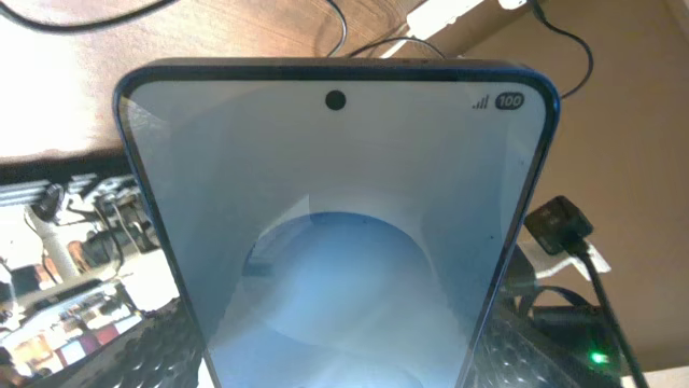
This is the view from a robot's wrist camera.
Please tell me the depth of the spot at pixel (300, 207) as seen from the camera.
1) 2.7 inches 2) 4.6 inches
1
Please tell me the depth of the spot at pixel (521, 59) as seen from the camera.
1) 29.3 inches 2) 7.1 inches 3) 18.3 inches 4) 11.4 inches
1
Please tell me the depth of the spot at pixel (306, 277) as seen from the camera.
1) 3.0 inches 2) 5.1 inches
1
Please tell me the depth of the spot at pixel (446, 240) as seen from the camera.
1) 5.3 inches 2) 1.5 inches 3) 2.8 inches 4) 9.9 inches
3
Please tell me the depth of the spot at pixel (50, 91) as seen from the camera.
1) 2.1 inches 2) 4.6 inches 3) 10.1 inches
3
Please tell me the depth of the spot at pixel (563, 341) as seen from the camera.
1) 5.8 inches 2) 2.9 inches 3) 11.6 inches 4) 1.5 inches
3
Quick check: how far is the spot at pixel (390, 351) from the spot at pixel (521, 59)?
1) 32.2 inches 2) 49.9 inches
1
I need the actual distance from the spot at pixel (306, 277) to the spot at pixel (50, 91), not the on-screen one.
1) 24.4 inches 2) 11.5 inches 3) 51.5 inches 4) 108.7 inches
2
